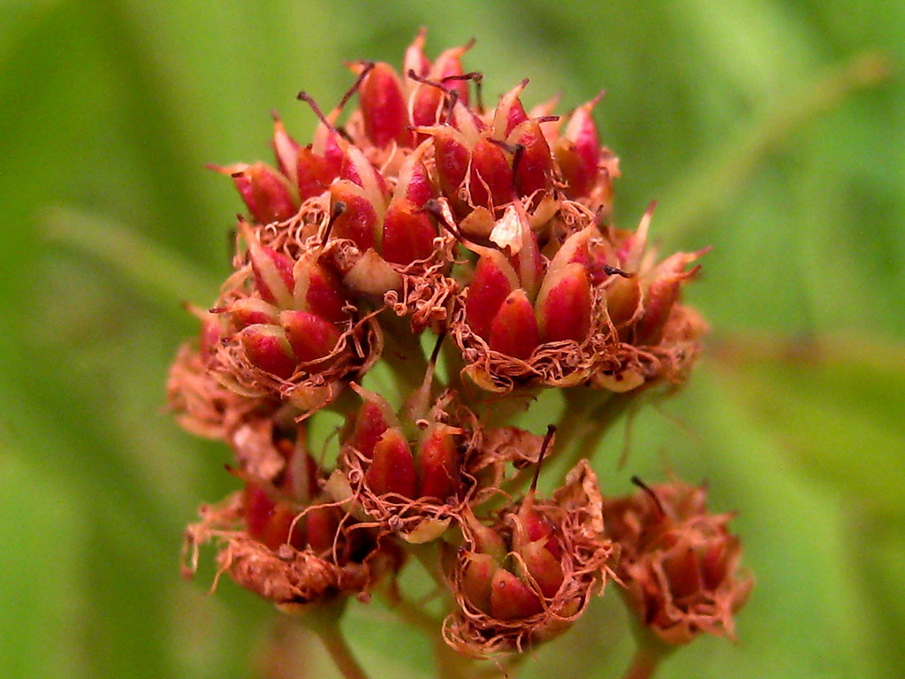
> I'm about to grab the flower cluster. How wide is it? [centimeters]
Maybe 2.1 centimetres.
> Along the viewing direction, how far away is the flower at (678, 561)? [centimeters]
About 6.9 centimetres.
